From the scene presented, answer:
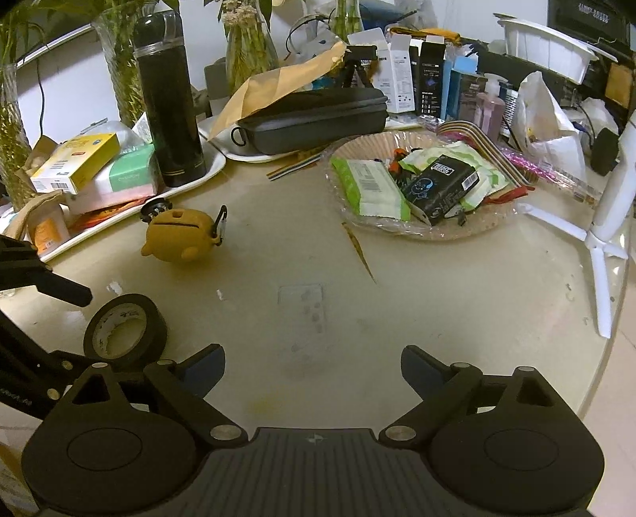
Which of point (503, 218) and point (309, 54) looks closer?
point (503, 218)

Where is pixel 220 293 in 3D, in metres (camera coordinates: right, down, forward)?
(-0.076, 0.014, 0.235)

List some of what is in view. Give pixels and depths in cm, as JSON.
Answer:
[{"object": "tape roll", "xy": [125, 331], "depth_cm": 20.7}, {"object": "yellow case", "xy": [181, 235], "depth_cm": 23.2}]

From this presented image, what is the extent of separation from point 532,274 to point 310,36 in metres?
1.062

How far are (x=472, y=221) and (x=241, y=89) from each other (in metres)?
0.326

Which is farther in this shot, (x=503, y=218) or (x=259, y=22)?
(x=259, y=22)

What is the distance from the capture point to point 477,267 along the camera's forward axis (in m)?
0.241

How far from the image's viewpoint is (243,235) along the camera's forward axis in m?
0.283

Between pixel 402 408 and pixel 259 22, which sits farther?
pixel 259 22

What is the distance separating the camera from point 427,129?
44.0 cm

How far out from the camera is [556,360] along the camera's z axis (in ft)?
0.562

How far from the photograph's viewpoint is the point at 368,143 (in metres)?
0.370

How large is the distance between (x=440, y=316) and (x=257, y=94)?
1.070 ft

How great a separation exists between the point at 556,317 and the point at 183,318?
12.51 inches

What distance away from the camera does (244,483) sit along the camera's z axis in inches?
1.57

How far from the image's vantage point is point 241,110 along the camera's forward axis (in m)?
0.315

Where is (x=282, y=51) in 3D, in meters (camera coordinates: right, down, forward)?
(-0.108, -0.780, 0.816)

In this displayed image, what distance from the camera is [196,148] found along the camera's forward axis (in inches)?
13.44
